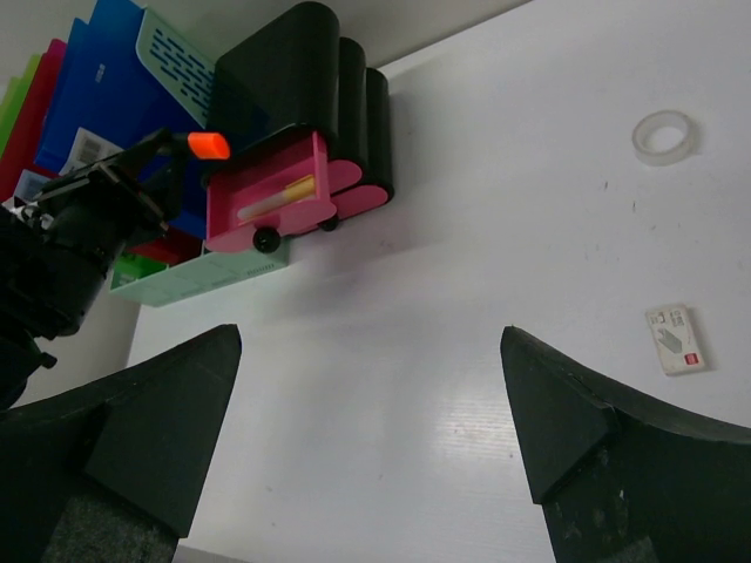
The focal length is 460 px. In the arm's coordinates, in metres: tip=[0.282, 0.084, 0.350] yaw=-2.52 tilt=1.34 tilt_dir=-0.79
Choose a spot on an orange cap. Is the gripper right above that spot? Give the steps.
Orange cap: at (207, 146)
Where the gripper would land: (586, 431)
Error right in the image ≈ -0.241 m
Error up in the image ≈ 0.241 m
Image right, in the arm's axes = (cos(yaw), sin(yaw)) = (cos(-2.52), sin(-2.52)) = (-0.813, -0.582)
Image up, in the arm's axes = (-sin(yaw), cos(yaw)) = (0.582, -0.813)
Move = error right × image right + error up × image up = -0.241 × (-0.813, -0.582) + 0.241 × (0.582, -0.813) = (0.336, -0.056) m
New position = tip + move = (0.282, 0.084) + (0.336, -0.056) = (0.618, 0.028) m
Distance to move = √(0.336² + (-0.056)²) = 0.341 m
Lined up (within 0.02 m)? 0.341 ≥ 0.02, so no
